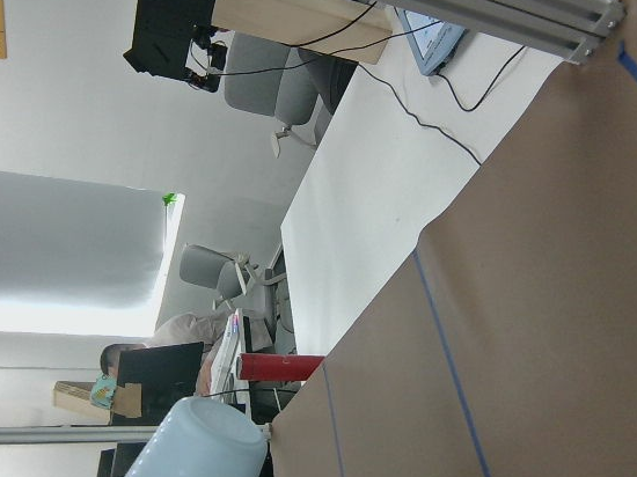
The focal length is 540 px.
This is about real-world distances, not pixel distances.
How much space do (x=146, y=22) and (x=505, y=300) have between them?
0.91 m

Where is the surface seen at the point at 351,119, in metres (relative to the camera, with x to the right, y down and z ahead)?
(0.085, -0.305, 1.377)

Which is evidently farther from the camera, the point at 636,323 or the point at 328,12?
the point at 328,12

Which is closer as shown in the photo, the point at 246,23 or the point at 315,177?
the point at 246,23

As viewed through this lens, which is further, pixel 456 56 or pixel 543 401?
pixel 456 56

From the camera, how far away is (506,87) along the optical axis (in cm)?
83.3

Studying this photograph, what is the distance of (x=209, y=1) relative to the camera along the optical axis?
1.09 m

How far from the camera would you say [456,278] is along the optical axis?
28.80 inches

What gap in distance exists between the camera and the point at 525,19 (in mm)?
505

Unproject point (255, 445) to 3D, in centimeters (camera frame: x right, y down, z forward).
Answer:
(-3.5, 11.5, 29.7)

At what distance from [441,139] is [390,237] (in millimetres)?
238

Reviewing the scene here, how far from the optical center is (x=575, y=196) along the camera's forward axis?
56.1cm

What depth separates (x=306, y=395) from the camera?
119.7 cm

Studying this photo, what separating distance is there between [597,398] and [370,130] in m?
0.87

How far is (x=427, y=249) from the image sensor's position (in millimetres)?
795

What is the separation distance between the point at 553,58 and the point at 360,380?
603mm

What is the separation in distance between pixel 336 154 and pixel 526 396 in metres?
0.96

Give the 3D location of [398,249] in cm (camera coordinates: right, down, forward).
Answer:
(16.3, 2.2, 108.6)

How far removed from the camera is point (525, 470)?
58.5 centimetres

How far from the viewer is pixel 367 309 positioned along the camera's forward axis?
967mm

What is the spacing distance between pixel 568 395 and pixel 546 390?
2.9 centimetres

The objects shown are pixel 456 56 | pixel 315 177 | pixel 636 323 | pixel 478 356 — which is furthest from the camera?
pixel 315 177

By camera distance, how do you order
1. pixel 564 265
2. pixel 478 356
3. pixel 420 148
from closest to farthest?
pixel 564 265 < pixel 478 356 < pixel 420 148
